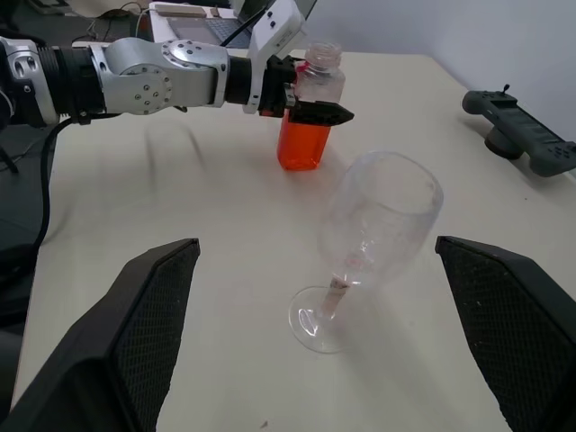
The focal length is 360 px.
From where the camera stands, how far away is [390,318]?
34.0 centimetres

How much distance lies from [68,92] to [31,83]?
28mm

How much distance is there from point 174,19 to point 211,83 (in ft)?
2.888

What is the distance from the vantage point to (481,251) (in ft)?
0.276

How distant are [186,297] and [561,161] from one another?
23.92 inches

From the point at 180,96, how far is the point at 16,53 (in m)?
0.137

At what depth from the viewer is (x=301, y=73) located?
0.382 metres

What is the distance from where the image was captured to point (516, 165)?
58.9 centimetres

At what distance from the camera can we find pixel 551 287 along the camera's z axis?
0.069 meters

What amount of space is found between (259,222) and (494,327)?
0.327m

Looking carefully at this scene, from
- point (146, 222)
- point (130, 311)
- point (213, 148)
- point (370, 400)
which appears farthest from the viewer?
point (213, 148)

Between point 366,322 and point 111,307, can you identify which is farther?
point 366,322

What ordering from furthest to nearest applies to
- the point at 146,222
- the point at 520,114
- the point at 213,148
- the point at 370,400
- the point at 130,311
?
the point at 520,114 → the point at 213,148 → the point at 146,222 → the point at 370,400 → the point at 130,311

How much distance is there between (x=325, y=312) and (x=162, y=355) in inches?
10.72

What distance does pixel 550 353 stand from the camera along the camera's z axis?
0.061 m

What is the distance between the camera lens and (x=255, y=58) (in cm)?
36.1

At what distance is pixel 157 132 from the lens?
0.471 m

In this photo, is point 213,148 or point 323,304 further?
point 213,148

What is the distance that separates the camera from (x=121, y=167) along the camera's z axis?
0.413m

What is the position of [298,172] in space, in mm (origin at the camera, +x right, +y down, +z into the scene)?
(20, -57, 468)

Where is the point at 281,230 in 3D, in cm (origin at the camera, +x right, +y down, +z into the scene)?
(-0.2, 1.7, 39.3)

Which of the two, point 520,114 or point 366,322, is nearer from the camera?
point 366,322

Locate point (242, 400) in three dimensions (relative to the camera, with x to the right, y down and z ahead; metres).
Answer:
(-0.031, 0.141, 0.266)
